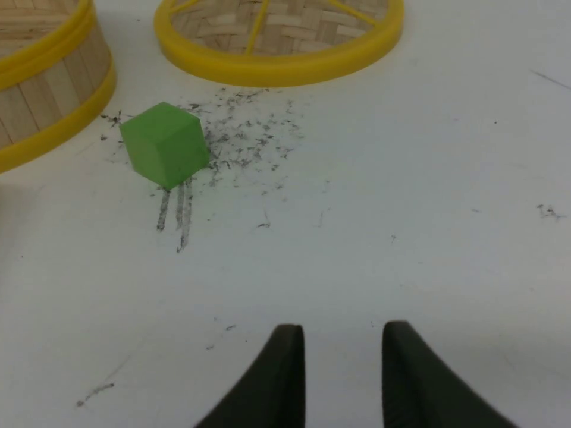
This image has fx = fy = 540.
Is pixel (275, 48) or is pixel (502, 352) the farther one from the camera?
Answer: Pixel (275, 48)
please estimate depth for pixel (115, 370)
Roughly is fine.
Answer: Around 25 cm
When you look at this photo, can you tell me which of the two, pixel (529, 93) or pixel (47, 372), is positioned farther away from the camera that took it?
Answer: Pixel (529, 93)
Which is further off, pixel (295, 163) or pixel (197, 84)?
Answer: Pixel (197, 84)
